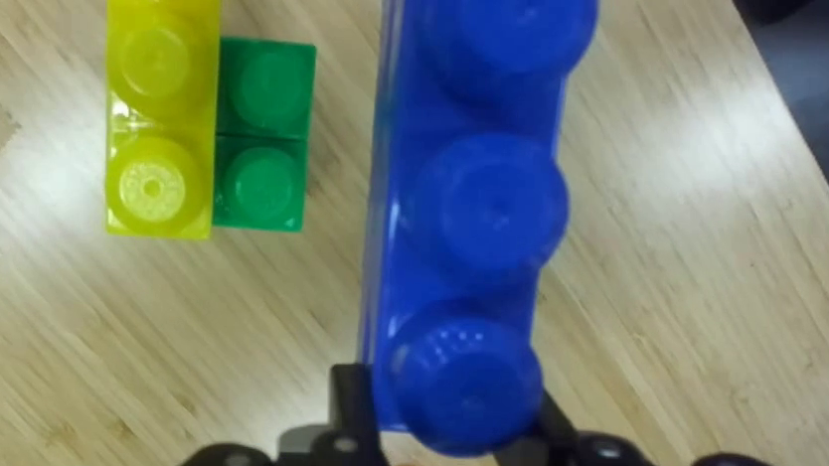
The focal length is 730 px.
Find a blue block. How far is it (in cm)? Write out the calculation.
Location: (484, 205)
Endpoints: (375, 200), (567, 214)
Size in the image = sqrt((567 - 375)^2 + (214 - 200)^2) = 193 px
Actual size ≈ 3.6 cm
Depth = focal length * actual size / size in the image = 730 * 3.6 / 193 = 13.6 cm
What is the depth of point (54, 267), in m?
0.382
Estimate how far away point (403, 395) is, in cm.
14.1
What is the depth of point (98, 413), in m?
0.407
